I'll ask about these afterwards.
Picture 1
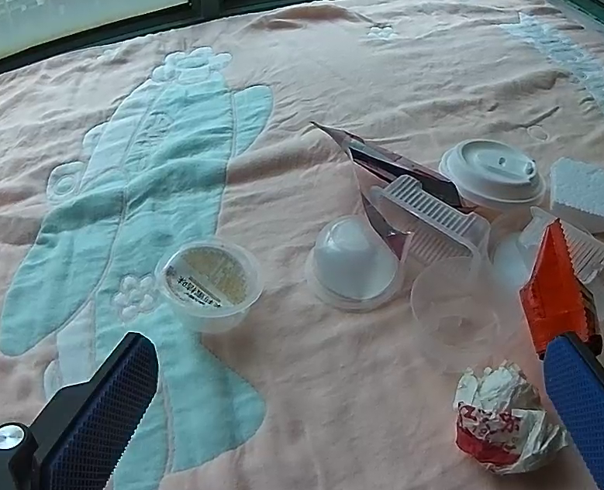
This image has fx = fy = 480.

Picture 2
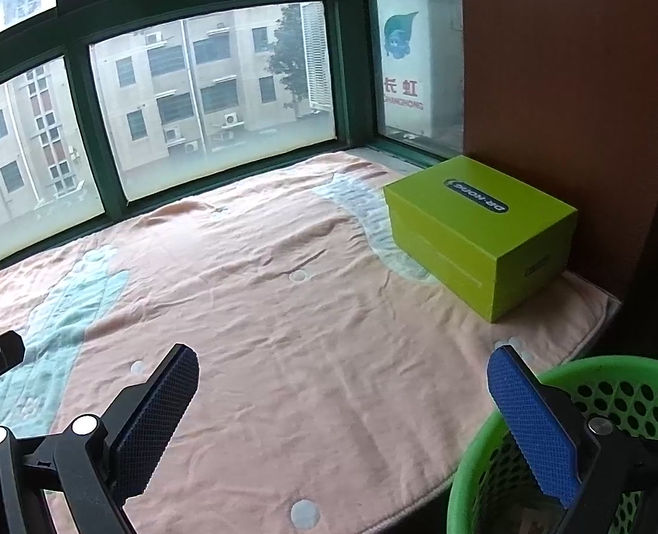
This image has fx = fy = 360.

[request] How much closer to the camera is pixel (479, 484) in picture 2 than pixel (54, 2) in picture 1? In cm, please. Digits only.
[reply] 36.8
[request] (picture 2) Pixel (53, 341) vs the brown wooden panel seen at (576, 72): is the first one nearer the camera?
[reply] No.
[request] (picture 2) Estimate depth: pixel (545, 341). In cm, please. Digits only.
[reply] 31.5
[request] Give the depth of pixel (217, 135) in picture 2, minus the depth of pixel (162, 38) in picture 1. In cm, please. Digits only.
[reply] 16.6
